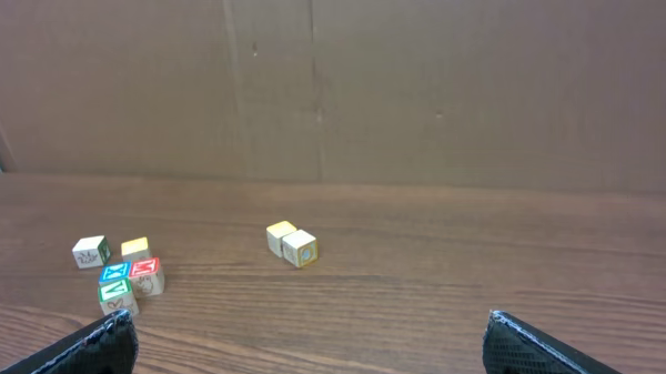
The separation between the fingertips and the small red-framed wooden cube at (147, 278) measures 34.7 centimeters.
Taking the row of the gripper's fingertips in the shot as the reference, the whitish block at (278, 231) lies above it.
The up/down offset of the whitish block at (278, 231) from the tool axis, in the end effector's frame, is 15.3 centimeters down.
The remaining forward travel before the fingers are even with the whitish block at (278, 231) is 32.0 centimeters.
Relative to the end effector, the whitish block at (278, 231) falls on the left.
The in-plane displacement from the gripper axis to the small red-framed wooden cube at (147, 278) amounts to 17.6 centimeters left and 17.0 centimeters down.
